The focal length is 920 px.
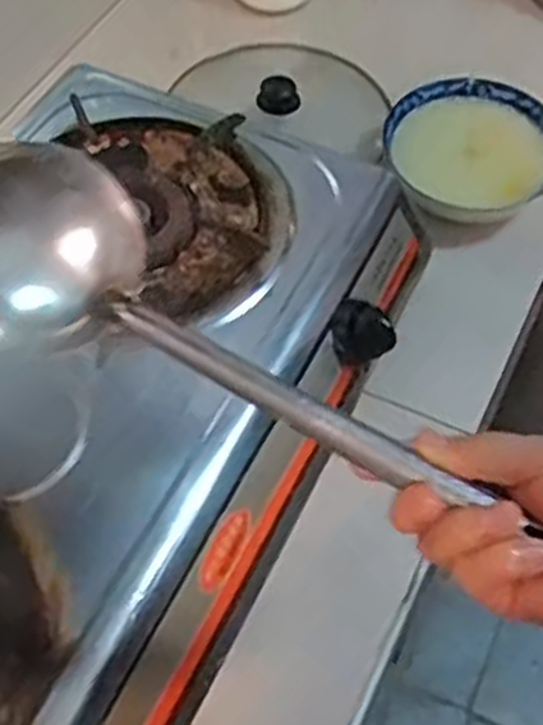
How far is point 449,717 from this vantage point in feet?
4.252

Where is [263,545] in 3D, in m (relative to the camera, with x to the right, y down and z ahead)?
(-0.005, 0.133, 0.674)

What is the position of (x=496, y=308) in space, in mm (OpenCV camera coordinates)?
(250, -60, 1011)

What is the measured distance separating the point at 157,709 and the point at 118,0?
830mm

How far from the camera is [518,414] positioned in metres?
1.545

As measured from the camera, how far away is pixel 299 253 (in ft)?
2.465

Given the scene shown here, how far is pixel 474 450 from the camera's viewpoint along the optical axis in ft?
1.298

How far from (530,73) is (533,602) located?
89.5cm

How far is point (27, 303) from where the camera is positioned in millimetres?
411

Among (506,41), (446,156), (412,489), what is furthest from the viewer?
(506,41)

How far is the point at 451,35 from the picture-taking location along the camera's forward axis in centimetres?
114.9

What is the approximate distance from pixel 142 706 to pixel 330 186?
43.0 cm

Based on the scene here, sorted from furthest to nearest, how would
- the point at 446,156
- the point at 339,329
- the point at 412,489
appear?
the point at 446,156 → the point at 339,329 → the point at 412,489

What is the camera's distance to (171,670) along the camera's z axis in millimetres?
619

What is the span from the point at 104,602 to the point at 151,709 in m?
0.078

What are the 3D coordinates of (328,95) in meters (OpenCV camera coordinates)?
(0.063, -0.289, 1.006)

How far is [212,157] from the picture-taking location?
797 millimetres

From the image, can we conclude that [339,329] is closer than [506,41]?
Yes

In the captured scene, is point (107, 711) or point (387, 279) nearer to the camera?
point (107, 711)

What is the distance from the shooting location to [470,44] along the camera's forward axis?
1.140 metres

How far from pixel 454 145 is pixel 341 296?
0.270 meters

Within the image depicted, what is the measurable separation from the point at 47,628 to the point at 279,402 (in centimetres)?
27.7

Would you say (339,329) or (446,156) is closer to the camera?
(339,329)
